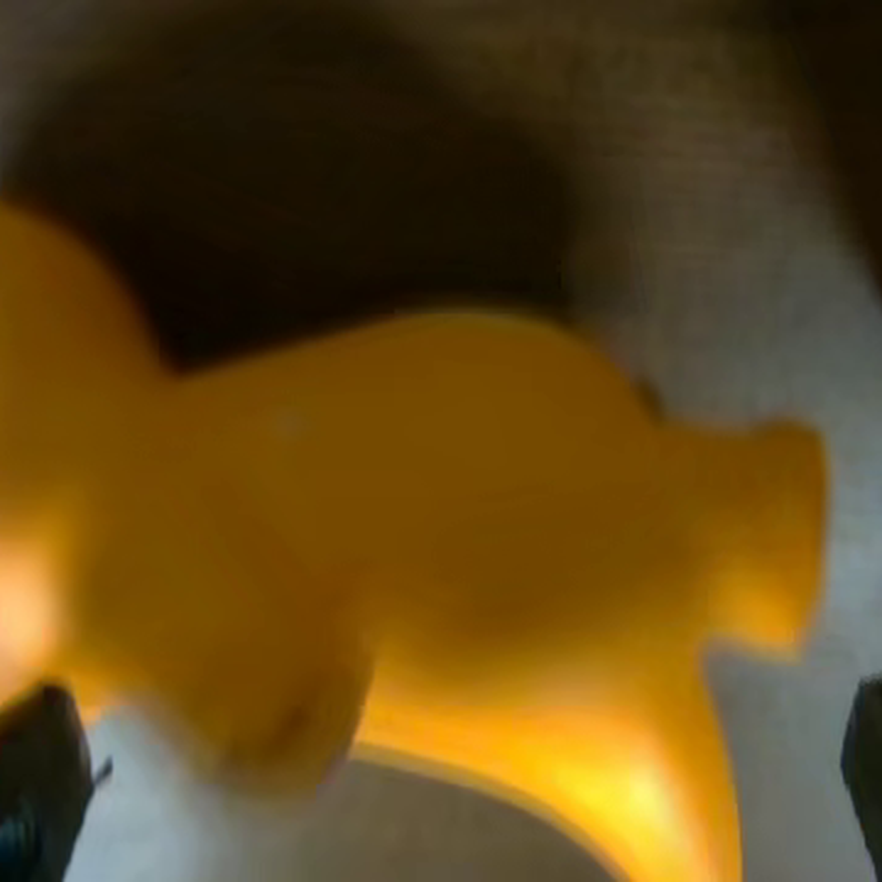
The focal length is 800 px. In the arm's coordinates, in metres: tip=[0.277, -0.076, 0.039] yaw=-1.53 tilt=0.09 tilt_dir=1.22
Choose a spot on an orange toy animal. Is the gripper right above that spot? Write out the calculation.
Orange toy animal: pixel (378, 535)
Spot straight below the gripper: (471, 722)
Offset right in the image ≈ -0.013 m
Offset up in the image ≈ 0.020 m
Image right, in the arm's axes = (cos(yaw), sin(yaw)) = (cos(-1.53), sin(-1.53)) = (0.041, -0.999)
Image up, in the arm's axes = (-sin(yaw), cos(yaw)) = (0.999, 0.041)
Move = offset right × image right + offset up × image up = -0.013 × (0.041, -0.999) + 0.020 × (0.999, 0.041) = (0.019, 0.014) m
Target = tip + move = (0.277, -0.076) + (0.019, 0.014) = (0.296, -0.062) m
Distance to move = √(0.019² + 0.014²) = 0.024 m
Lined up (within 0.02 m)? 0.024 ≥ 0.02, so no
